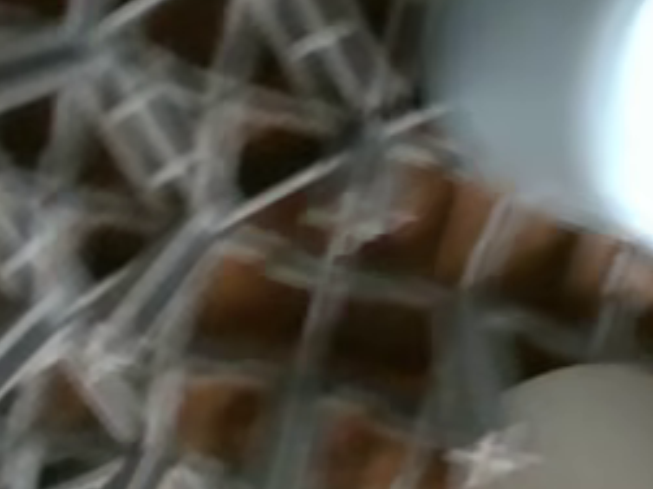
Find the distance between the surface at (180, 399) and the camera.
0.256 meters
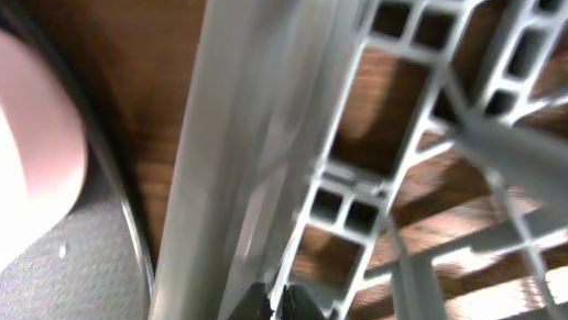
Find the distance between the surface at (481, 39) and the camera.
0.124 meters
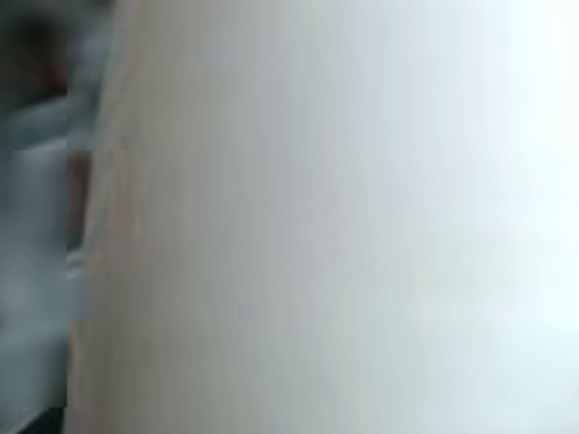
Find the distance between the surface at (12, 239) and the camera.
0.316 meters
